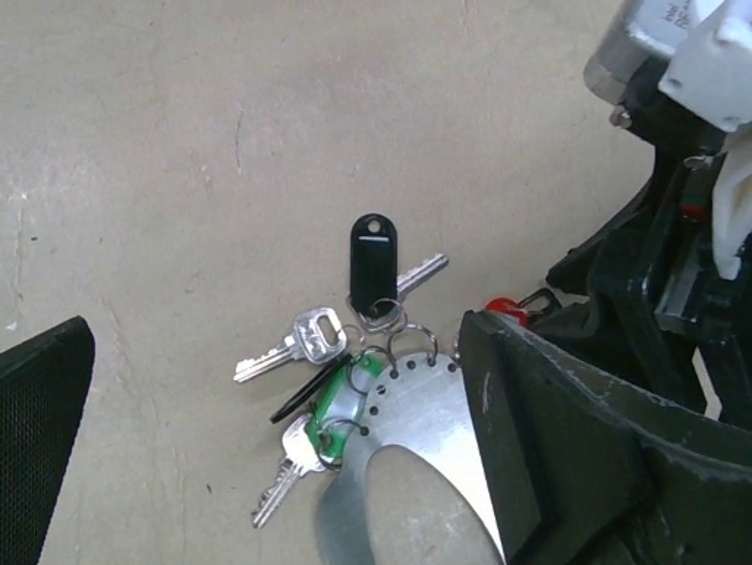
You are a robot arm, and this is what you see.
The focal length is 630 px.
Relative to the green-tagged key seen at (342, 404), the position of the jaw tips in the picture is higher.
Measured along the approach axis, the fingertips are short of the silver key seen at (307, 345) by 68 mm.
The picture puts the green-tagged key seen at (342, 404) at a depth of 280 mm.
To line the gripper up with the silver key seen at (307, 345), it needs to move 3 mm right.
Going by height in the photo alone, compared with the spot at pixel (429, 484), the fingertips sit higher.
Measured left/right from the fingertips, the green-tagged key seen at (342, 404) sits 18 mm right.
